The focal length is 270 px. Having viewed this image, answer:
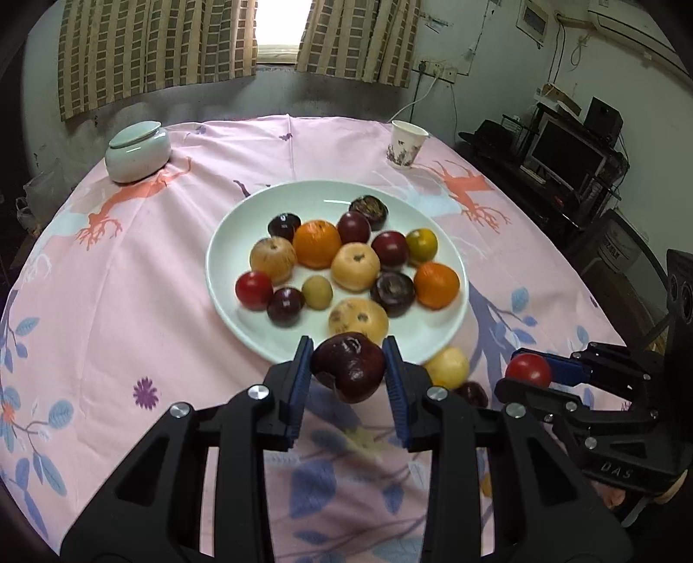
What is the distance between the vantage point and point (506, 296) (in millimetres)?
282

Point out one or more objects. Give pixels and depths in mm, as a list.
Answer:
- white plate (234, 303): 206 mm
- dark plum (349, 366): 104 mm
- pink tabletop (130, 312): 191 mm

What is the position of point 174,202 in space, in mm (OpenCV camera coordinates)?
(-238, -101, 304)

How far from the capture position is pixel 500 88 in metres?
1.002

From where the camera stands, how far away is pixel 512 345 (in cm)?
24.1

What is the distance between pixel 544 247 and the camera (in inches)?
14.66

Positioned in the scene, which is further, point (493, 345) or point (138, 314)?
point (493, 345)

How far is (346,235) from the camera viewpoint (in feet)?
0.869

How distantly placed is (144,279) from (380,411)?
259 mm

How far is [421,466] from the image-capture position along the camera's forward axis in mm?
153

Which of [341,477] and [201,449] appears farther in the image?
[341,477]

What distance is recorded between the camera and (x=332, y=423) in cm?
17.1

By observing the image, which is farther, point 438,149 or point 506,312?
point 438,149

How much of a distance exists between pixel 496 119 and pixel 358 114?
810 millimetres

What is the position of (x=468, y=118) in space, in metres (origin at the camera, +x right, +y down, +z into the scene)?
(0.660, -0.839, 1.142)

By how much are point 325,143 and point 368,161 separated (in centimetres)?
10.4

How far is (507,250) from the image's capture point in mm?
345

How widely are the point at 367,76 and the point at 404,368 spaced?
1.023 m
